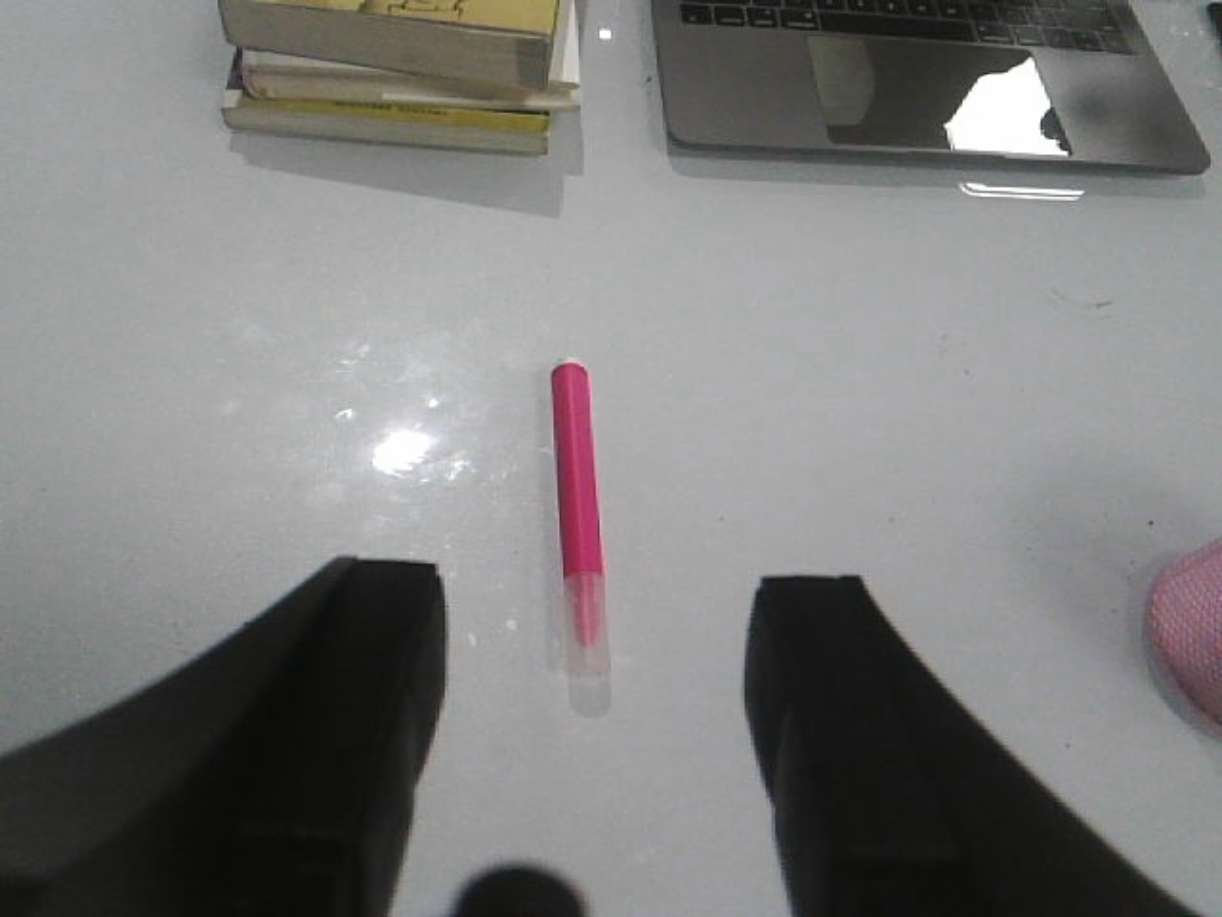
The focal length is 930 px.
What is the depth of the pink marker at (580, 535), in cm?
37.1
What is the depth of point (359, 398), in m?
0.387
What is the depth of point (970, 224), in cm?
48.3
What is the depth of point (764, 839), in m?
0.321
